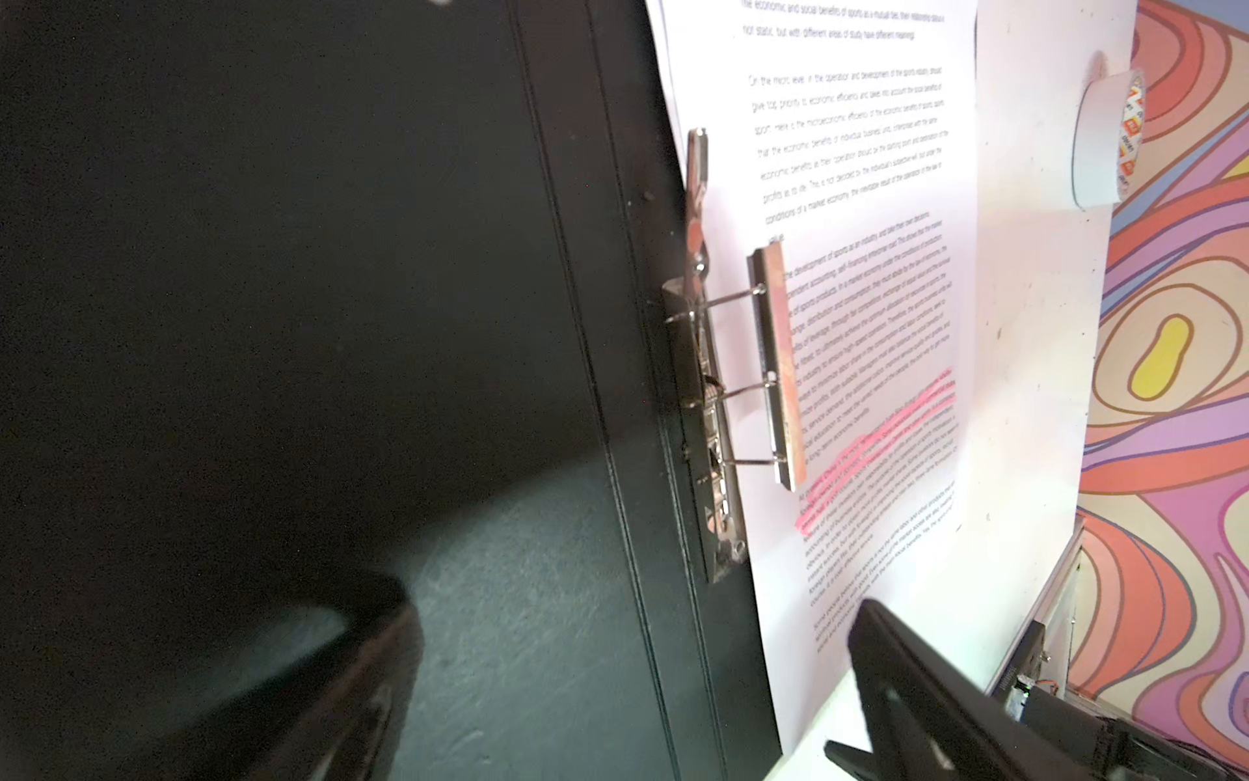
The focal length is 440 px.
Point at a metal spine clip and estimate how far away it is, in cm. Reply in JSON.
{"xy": [709, 446], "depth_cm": 14.4}
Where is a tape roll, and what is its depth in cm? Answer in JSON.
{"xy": [1112, 107], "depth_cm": 33.1}
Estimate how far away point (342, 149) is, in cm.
8.1
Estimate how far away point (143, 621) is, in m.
0.07
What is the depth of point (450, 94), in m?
0.09
